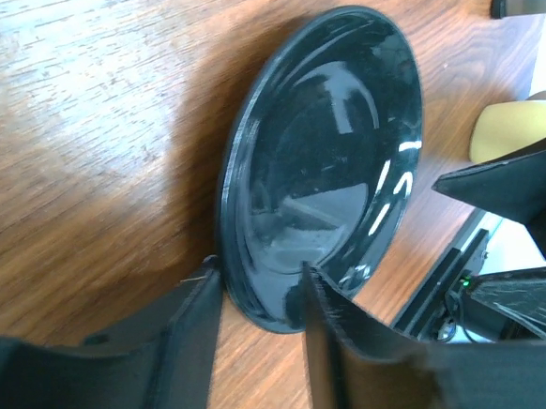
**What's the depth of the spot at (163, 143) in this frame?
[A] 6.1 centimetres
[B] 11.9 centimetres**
B

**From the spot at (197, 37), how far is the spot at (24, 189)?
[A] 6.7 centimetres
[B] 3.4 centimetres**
A

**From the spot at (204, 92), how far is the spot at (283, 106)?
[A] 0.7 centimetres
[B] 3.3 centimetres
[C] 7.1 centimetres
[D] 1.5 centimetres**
B

